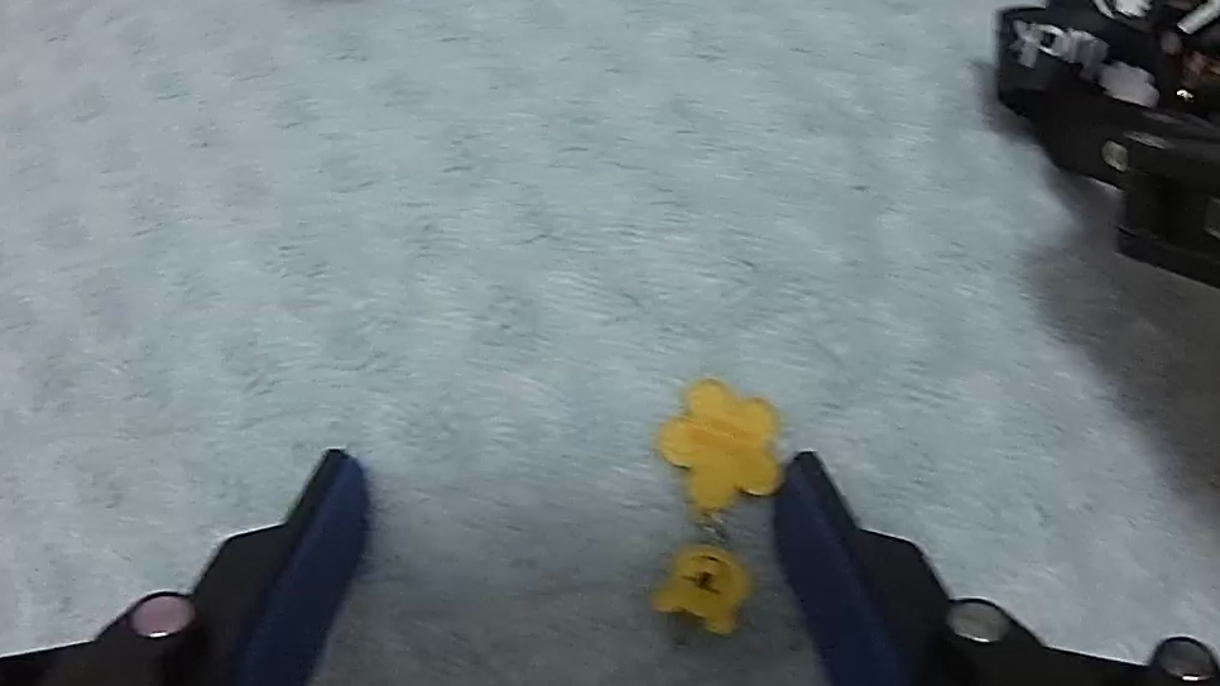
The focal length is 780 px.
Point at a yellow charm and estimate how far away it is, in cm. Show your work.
Location: (721, 436)
Edges: (699, 382), (738, 493)
Size in the image = √((738 − 699)² + (493 − 382)²) = 118 px
True size ≈ 1.9 cm
Depth = focal length × true size ÷ size in the image = 780 × 1.9 ÷ 118 = 12.6 cm
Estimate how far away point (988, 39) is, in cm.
16.8
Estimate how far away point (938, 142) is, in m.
0.15
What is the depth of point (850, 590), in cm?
8.2
